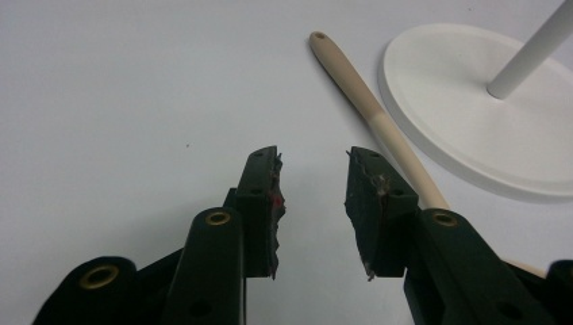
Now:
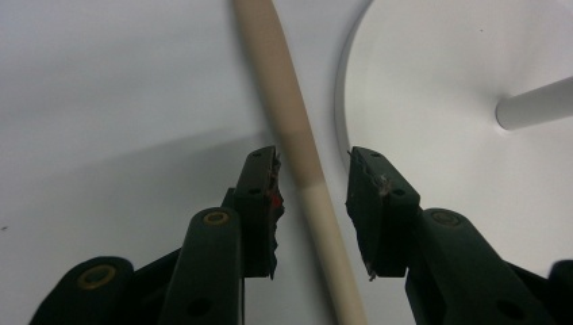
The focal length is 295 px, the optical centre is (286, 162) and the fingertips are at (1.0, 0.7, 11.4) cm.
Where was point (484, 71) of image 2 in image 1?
[468, 70]
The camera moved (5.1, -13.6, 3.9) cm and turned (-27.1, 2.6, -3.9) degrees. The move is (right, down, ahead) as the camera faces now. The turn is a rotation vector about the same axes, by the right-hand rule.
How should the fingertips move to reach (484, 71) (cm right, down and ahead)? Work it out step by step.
Match in image 1: (468, 70)
Lens distortion: small
Without the rotation = (468, 70) rotated by (27.1, -2.6, 3.9) degrees = (516, -101)
Disparity in y = -101 - 71 = -172 px
Pixels from centre = -101 - 162 = -263 px
Depth = (focal length * move down - pixels from centre * move ahead) / disparity = (295 * (-13.6) - (-263) * 3.9) / (-172) = (-4012 - (-1025.7)) / (-172) = -2986.3 / (-172) = 17.4 cm
Right of the camera ≈ 11.9 cm
Down from the camera ≈ -5.4 cm
From the fingertips = (right, down, depth) - fingertips = (11.9, -5.4, 17.4) - (1.0, 0.7, 11.4) = (10.9, -6.1, 6.0) cm
Between the fingers? no
